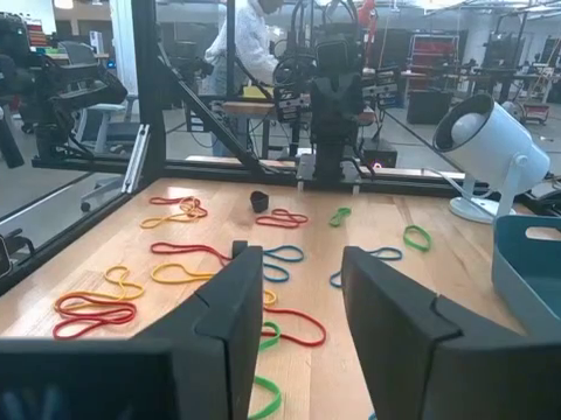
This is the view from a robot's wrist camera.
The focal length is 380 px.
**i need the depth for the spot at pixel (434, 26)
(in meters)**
Its depth is about 3.609 m.

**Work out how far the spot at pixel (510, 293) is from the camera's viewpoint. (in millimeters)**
Approximately 405 mm.

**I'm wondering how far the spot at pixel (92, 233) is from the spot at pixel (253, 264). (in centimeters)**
About 50.5 cm.

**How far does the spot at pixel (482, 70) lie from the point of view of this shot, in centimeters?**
It's 356.6 cm away.

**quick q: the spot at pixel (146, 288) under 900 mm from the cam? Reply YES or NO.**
YES

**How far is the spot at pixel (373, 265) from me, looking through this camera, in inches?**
Roughly 3.7 in.

